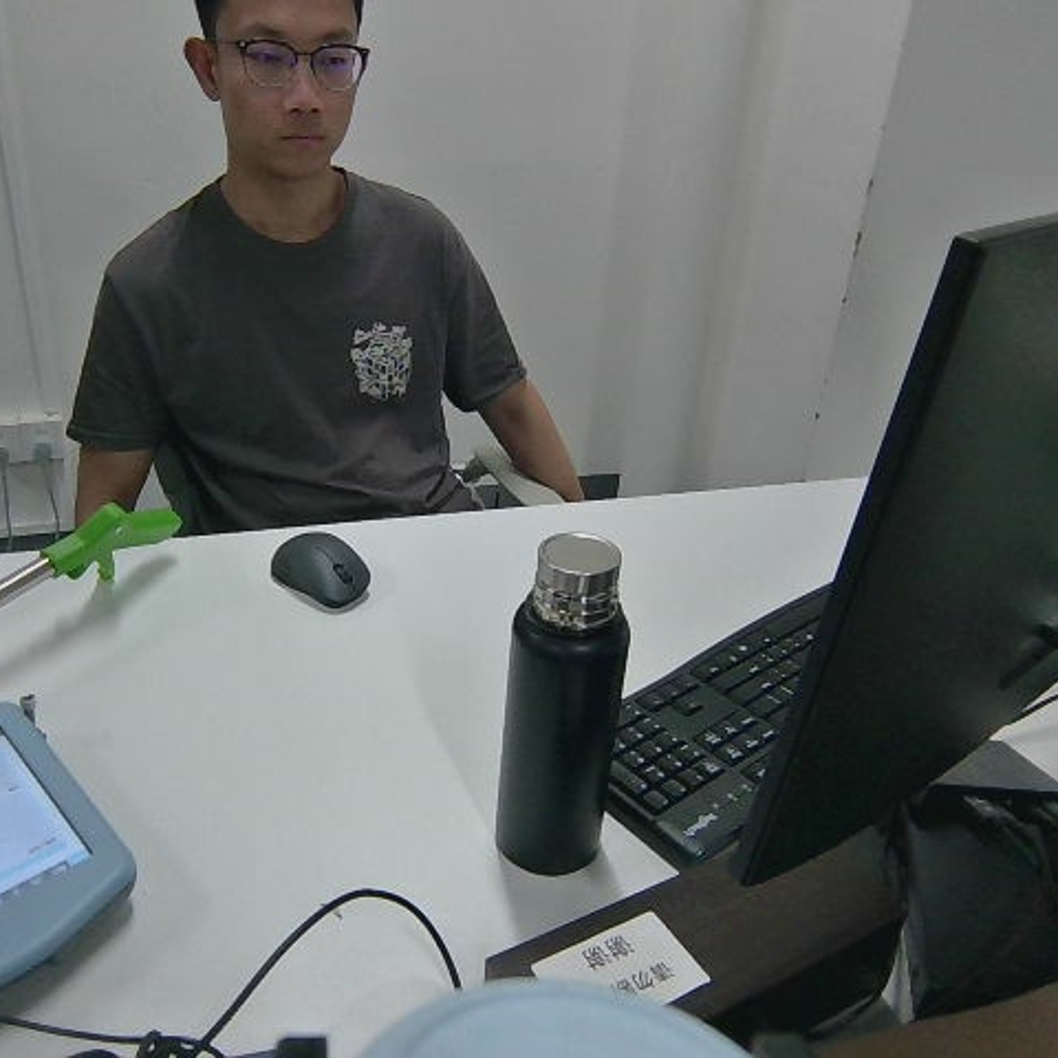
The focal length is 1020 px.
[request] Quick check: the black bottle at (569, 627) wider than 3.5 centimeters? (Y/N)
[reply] Y
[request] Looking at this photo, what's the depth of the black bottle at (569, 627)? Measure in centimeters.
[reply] That's 58.2 centimeters.
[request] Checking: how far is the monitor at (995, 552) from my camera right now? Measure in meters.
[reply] 0.451 meters.
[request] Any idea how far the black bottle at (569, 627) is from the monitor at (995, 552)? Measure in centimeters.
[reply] approx 22.2 centimeters
